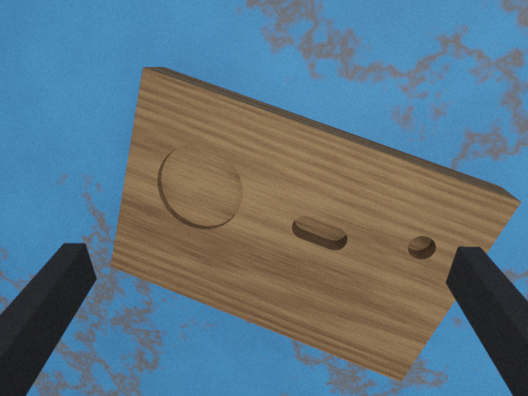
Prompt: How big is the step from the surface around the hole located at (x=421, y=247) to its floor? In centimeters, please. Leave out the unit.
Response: 1

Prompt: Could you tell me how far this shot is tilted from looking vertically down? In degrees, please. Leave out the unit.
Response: 23

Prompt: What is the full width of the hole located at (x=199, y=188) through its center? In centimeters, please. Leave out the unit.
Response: 5

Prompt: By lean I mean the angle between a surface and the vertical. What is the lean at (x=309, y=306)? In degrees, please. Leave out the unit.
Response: 90

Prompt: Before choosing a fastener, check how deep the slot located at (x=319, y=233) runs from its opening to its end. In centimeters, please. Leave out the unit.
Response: 1

